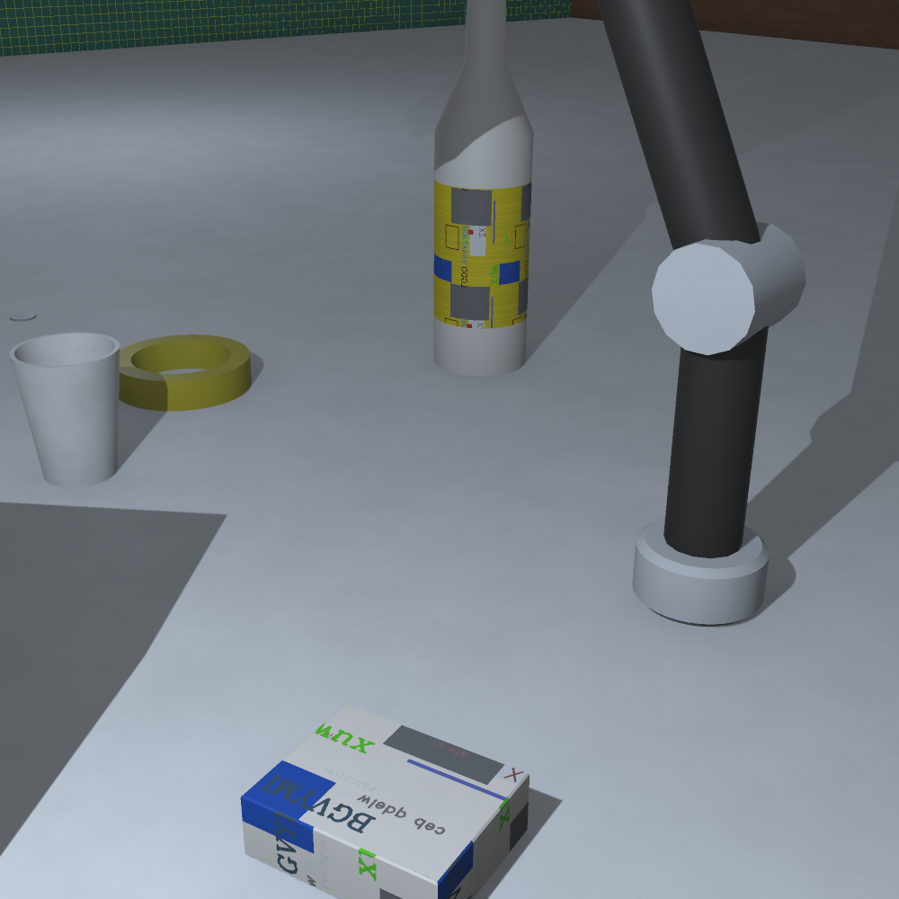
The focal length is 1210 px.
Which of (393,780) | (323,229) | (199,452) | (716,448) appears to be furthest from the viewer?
(323,229)

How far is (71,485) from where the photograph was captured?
0.779 metres

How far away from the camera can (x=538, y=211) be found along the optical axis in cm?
149.4

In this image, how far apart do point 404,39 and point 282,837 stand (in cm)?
320.8

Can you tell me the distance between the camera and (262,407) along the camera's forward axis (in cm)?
90.6

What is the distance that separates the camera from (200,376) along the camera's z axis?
89.8cm

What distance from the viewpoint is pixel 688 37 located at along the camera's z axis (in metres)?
0.558

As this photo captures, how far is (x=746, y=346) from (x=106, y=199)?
1148mm

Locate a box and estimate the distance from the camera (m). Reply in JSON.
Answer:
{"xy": [385, 812], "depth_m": 0.460}

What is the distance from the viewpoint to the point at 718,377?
0.591 m

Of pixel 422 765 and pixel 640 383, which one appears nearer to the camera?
pixel 422 765

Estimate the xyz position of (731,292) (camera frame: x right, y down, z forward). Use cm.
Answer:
(13.0, -7.3, 56.0)

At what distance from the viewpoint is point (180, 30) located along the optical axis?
3.213 meters

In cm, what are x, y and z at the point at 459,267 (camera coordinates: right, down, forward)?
(0.8, -14.1, 93.8)

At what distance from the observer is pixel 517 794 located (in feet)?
1.559

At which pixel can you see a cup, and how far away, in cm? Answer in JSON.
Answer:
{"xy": [71, 404], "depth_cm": 75.0}

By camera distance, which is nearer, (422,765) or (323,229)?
(422,765)

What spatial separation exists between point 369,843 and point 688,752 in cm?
16.7

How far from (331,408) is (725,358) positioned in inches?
15.35
